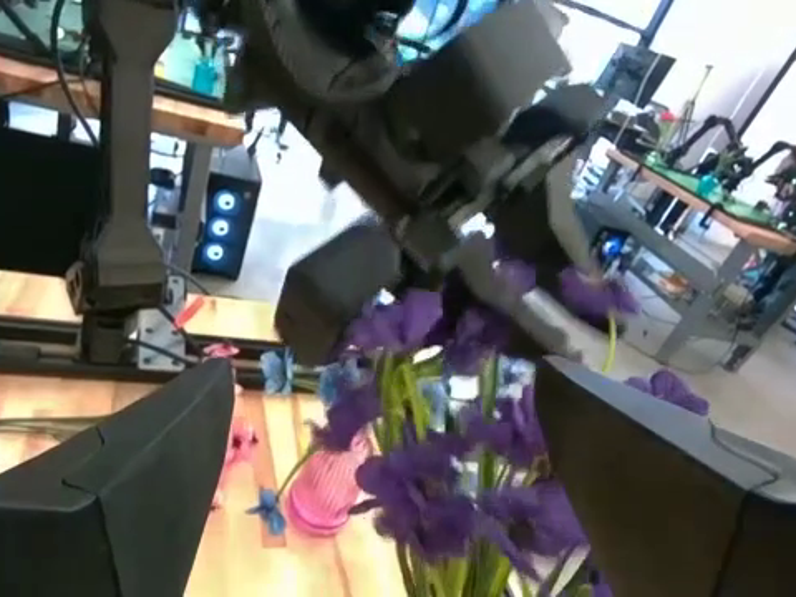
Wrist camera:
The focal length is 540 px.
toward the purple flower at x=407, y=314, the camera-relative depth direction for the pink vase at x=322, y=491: closer
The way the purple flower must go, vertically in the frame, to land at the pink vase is down.
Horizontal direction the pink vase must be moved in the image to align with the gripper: right.
